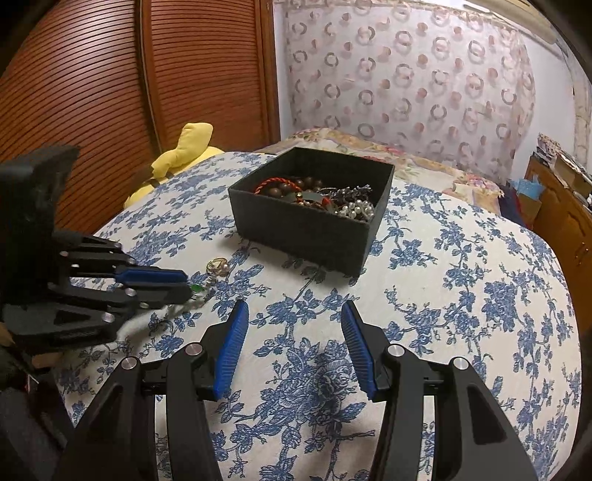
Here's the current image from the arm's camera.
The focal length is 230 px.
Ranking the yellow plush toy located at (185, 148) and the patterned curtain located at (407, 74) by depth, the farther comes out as the patterned curtain.
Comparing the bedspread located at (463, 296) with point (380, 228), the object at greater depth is point (380, 228).
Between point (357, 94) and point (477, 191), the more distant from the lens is point (357, 94).
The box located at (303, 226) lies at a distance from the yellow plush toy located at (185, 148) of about 58.9 centimeters.
